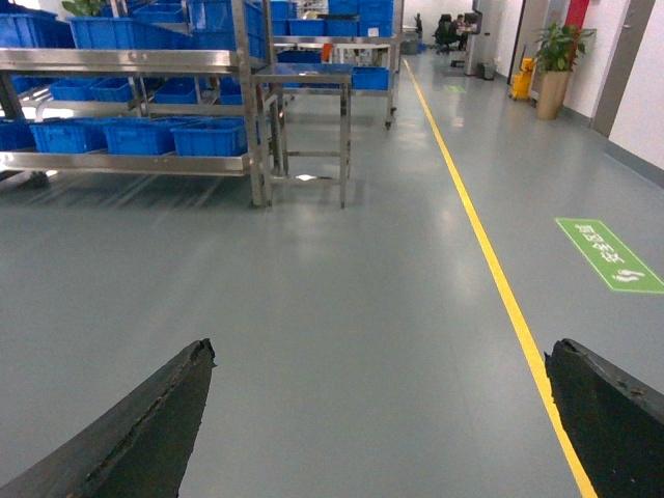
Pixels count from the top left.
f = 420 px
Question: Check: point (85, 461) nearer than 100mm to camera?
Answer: Yes.

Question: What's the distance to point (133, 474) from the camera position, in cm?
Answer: 6.9cm.

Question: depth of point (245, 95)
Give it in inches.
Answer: 89.3in.

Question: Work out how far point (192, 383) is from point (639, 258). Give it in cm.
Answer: 255.5cm.

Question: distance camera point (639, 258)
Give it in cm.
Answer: 211.1cm.

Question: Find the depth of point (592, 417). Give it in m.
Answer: 0.085m.

